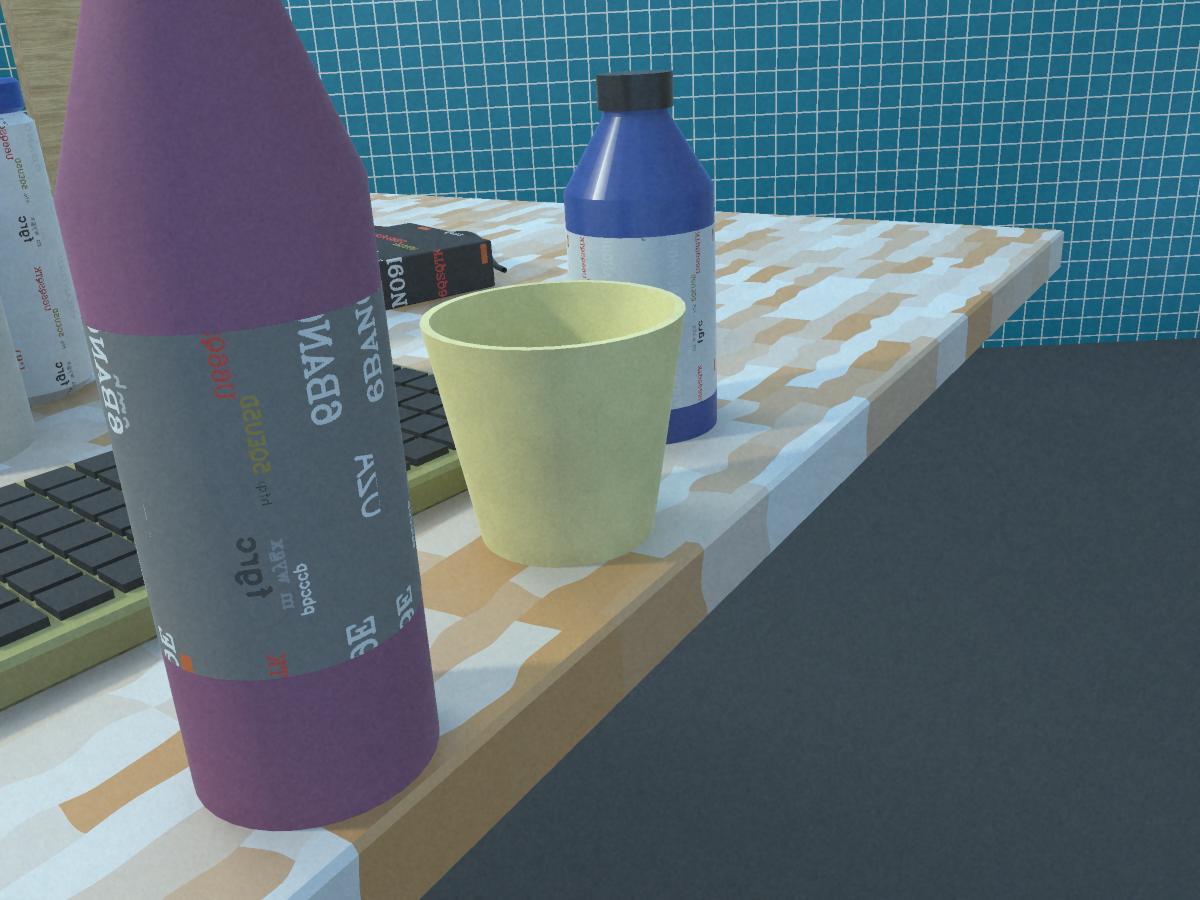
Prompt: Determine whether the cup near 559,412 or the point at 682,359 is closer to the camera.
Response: the cup near 559,412

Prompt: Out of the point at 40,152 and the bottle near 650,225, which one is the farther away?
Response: the point at 40,152

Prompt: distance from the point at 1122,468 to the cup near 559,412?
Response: 79.5 in

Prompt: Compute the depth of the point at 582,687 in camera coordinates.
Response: 12.0 in

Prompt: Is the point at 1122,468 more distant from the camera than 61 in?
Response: yes

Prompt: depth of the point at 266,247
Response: 7.7 in

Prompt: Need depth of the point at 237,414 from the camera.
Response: 8.0 in

